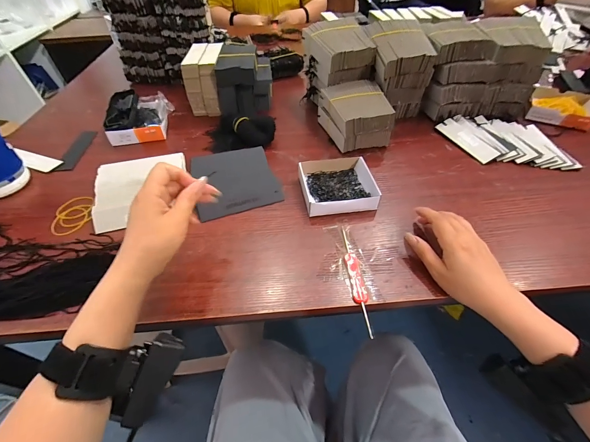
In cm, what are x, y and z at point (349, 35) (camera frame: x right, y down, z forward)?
(10.5, -35.7, 53.6)

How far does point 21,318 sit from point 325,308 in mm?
328

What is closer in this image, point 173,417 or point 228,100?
point 228,100

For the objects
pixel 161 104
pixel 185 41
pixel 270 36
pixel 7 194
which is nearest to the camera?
pixel 7 194

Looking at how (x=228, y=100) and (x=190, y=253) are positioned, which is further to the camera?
(x=228, y=100)

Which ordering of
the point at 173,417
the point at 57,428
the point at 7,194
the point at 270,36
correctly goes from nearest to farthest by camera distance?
the point at 57,428
the point at 7,194
the point at 173,417
the point at 270,36

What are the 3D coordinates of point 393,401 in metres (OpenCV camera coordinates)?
(0.154, 0.283, 0.435)

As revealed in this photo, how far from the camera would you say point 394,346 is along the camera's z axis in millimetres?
516

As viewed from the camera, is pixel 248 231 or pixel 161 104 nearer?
pixel 248 231

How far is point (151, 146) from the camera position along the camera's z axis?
0.543 metres

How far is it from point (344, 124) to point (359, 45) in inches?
6.67

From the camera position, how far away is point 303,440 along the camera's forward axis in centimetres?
41.1

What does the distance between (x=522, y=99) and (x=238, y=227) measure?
623 millimetres

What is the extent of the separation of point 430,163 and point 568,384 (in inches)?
13.80

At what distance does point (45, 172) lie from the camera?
0.474 meters

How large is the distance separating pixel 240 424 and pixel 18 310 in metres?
0.314

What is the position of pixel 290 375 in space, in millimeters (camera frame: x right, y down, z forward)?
(-8, 270, 487)

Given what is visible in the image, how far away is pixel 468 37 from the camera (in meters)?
0.507

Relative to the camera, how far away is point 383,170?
1.588 ft

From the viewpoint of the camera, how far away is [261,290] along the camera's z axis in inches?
12.84

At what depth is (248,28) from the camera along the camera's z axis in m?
1.229

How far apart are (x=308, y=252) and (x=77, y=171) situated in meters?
0.429

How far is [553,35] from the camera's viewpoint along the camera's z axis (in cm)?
90.4
